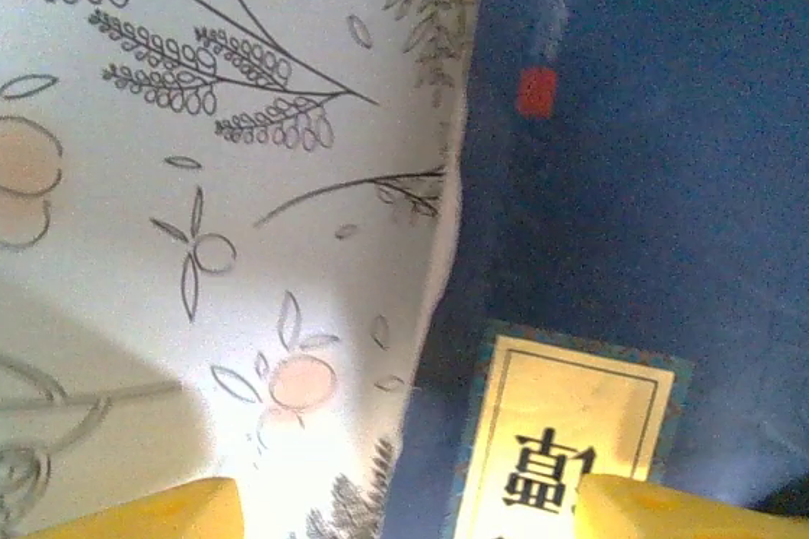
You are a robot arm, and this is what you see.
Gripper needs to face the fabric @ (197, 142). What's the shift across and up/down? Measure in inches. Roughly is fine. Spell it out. left: one inch, up: two inches
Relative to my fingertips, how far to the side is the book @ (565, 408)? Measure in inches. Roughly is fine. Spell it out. right: one inch
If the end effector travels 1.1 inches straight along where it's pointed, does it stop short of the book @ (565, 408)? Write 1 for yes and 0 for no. 0
